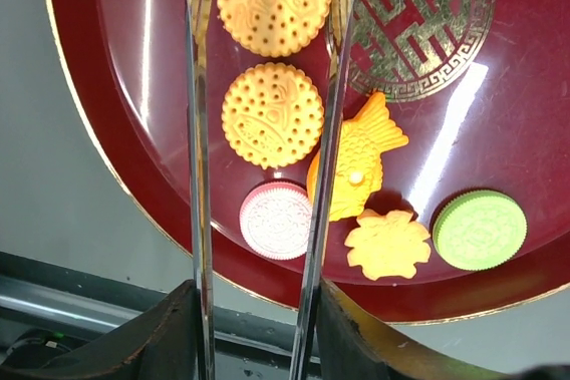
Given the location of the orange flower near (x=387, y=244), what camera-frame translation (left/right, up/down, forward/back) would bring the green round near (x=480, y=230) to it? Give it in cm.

4.7 left, 0.7 down, 0.4 forward

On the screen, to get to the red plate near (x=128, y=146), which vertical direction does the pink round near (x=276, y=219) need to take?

up

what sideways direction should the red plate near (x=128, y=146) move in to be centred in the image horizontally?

right

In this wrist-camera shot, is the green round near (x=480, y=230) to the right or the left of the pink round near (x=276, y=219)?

right

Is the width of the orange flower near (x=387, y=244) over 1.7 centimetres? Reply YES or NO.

YES

